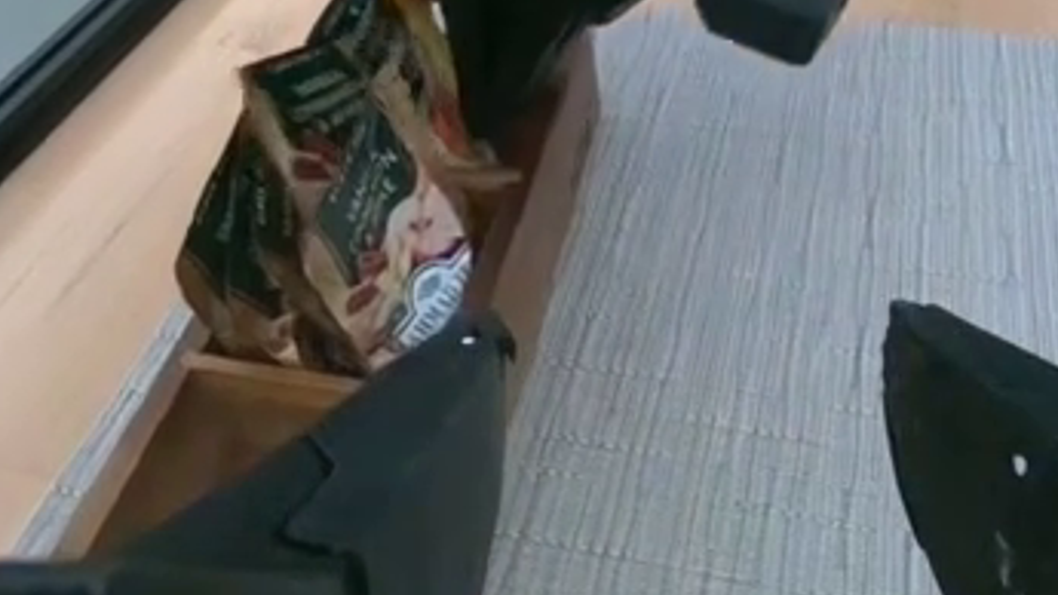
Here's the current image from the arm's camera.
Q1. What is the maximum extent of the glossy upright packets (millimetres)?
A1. 107 mm.

